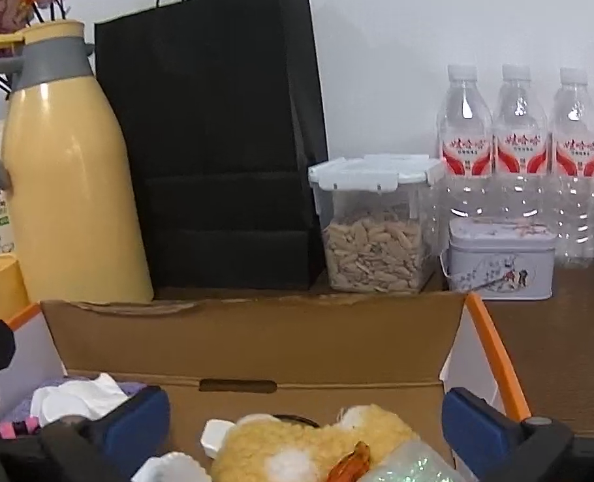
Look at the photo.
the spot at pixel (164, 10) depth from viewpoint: 49 cm
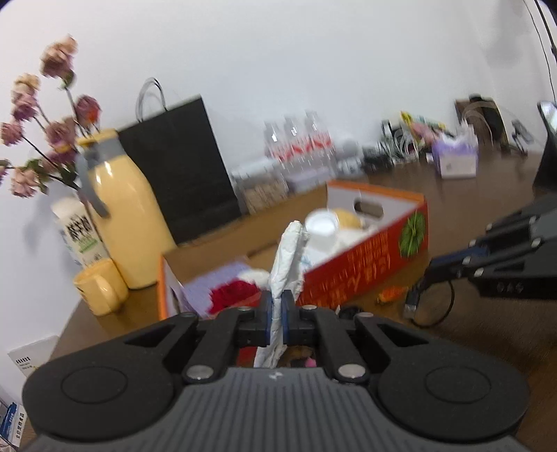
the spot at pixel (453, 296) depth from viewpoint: 22 cm
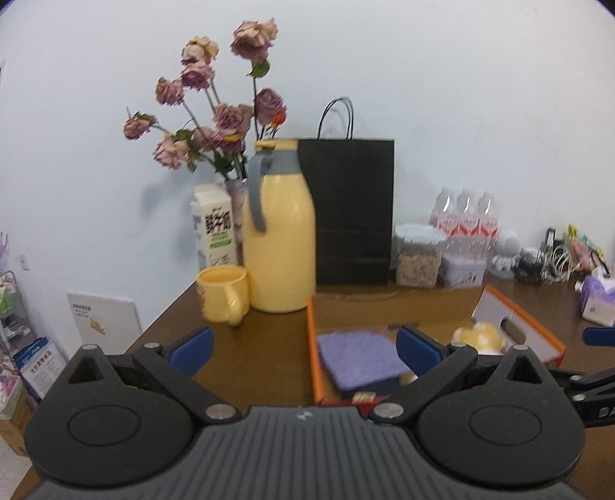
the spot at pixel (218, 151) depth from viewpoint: 59 cm
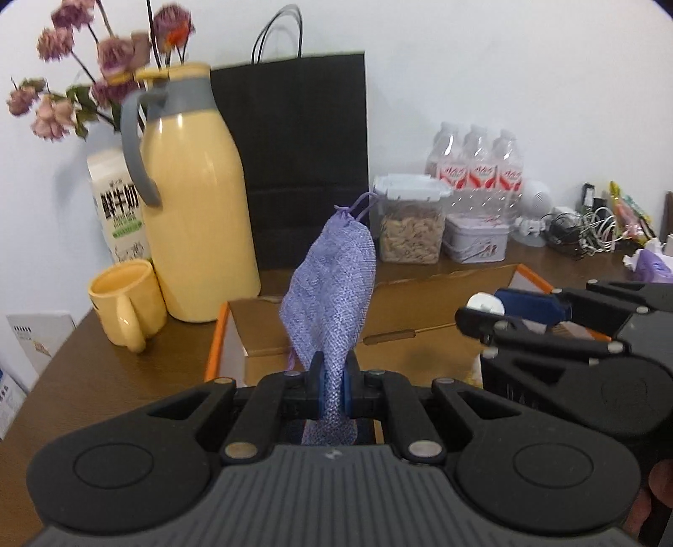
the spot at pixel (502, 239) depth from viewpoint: 48 cm
